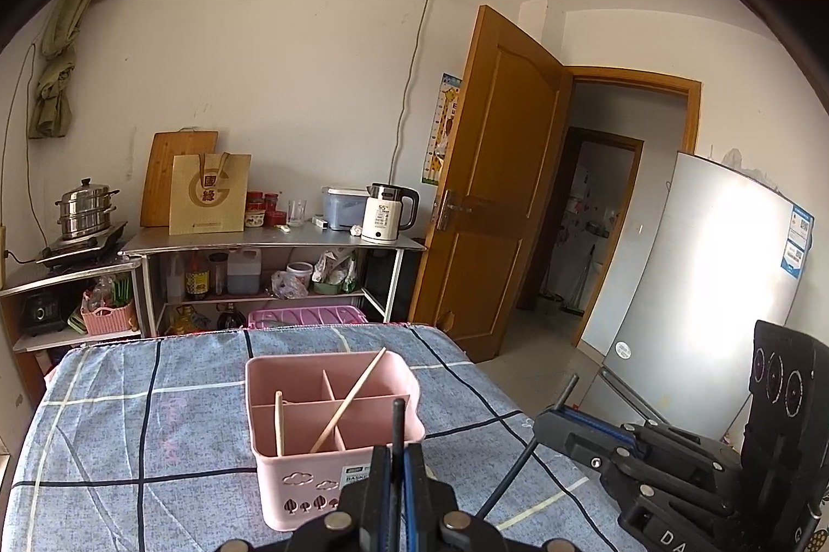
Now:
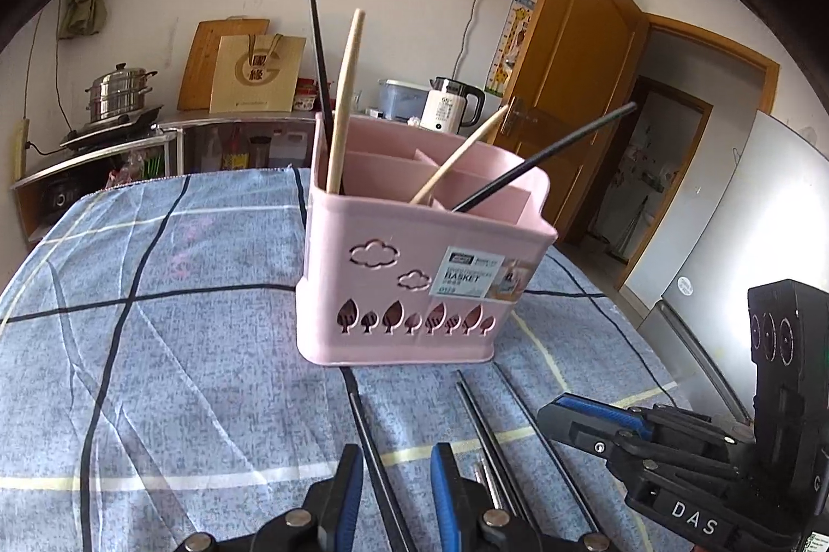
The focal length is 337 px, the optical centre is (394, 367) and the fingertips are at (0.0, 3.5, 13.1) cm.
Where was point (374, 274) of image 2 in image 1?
[300, 487]
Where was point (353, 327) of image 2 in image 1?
[296, 510]
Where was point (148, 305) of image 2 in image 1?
[156, 487]
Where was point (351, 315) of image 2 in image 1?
[293, 505]
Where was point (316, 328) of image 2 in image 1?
[273, 512]
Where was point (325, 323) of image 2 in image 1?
[278, 511]
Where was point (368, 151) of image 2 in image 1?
[287, 400]
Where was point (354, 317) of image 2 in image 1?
[295, 506]
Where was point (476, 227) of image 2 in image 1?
[359, 454]
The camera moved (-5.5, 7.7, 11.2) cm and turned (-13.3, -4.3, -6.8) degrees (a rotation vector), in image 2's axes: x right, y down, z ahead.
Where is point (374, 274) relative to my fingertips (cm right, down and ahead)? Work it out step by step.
Same point in image 1: (300, 487)
Lens distortion: too large to triangulate
Depth ≈ 17.2 cm
Right of the camera ≈ -1.0 cm
Down from the camera ≈ -4.9 cm
Offset = (right, down, depth) - fingertips = (-1.0, -4.9, 17.2) - (0.0, 3.5, 13.1) = (-1.0, -8.4, 4.1) cm
Is that point where the fingertips would close? no
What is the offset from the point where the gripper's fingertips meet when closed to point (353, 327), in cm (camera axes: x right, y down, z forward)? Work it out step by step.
Same point in image 1: (296, 510)
Lens distortion: too large to triangulate
Depth ≈ 19.9 cm
Right of the camera = (x - centre x) × depth / focal length = (353 - 394) × 19.9 / 337 = -2.4 cm
Down from the camera = (y - centre y) × depth / focal length = (327 - 367) × 19.9 / 337 = -2.4 cm
Offset = (right, down, depth) - fingertips = (-2.4, -2.4, 19.9) - (0.0, 3.5, 13.1) = (-2.4, -5.9, 6.8) cm
Is that point where the fingertips would close? no
